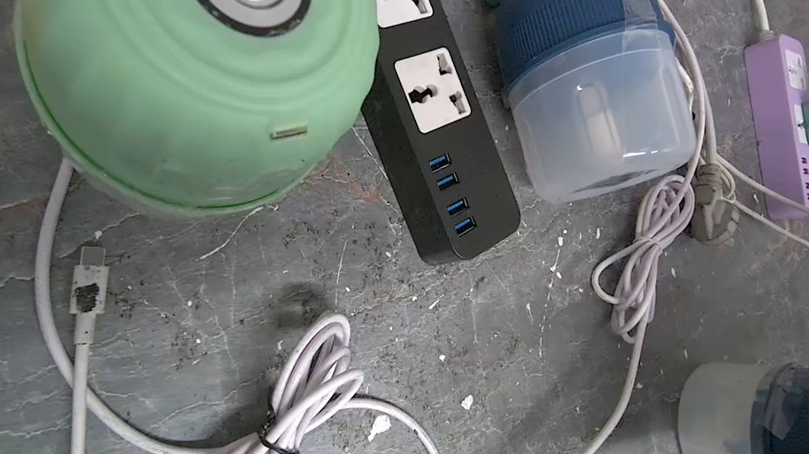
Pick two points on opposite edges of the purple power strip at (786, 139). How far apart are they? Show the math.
Physical span ~ 14.3 cm
Edge pixels: (770, 38), (796, 201)
Span in the image = sqrt((796 - 770)**2 + (201 - 38)**2) = 165 px
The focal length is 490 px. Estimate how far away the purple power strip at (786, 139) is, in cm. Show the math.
Distance = focal length * physical span / span in the image = 490 * 14.3 / 165 = 42.5 cm
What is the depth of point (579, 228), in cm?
31.8
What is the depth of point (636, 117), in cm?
22.2
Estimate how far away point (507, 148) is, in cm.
29.5
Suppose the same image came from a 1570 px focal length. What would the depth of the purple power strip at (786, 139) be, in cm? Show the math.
Distance = focal length * physical span / span in the image = 1570 * 14.3 / 165 = 136.1 cm
